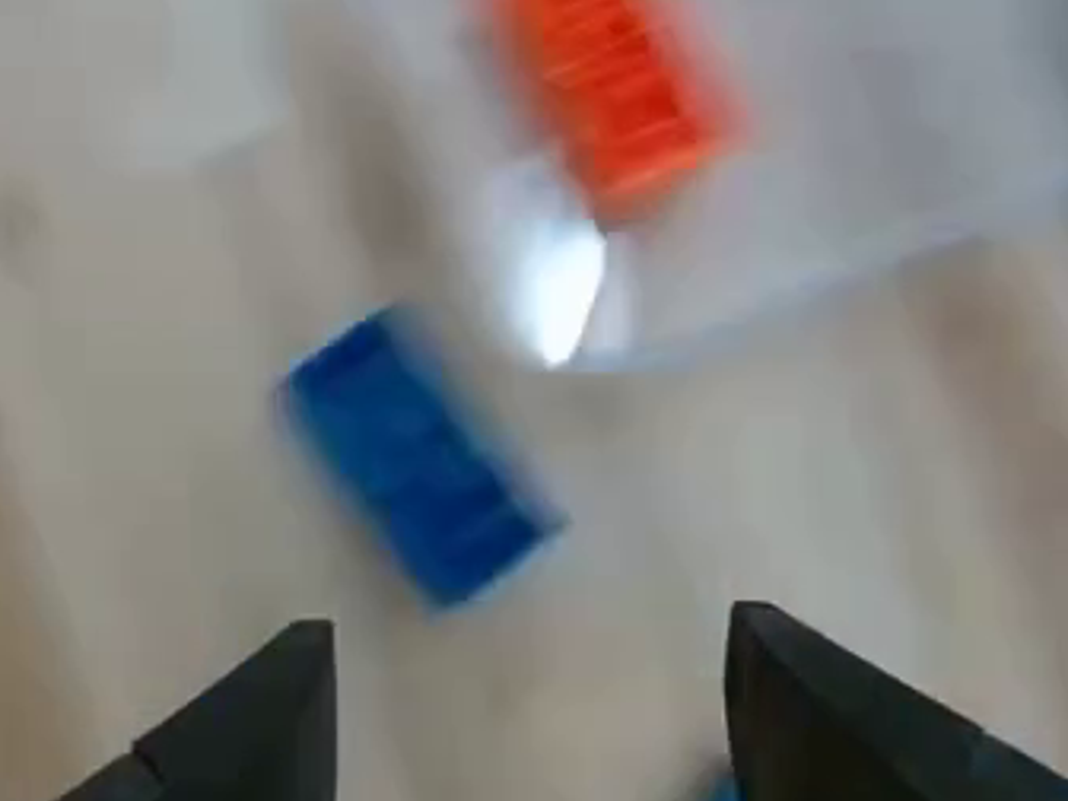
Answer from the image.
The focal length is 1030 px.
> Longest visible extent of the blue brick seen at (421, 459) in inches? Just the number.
2.6
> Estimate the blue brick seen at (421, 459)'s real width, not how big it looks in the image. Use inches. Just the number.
1.2
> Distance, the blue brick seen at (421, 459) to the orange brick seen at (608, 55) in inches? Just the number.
3.8
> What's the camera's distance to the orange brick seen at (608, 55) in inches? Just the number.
8.8
